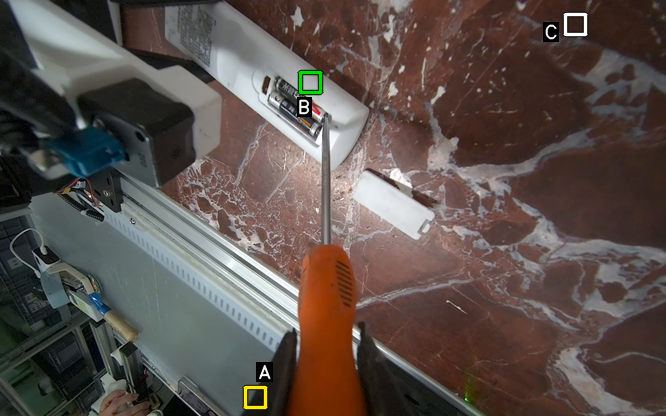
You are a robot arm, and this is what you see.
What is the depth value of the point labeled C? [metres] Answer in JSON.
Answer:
{"result_m": 0.113}
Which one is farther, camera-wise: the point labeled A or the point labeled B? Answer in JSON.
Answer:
{"result": "point labeled B"}
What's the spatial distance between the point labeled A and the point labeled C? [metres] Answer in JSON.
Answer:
{"result_m": 0.197}
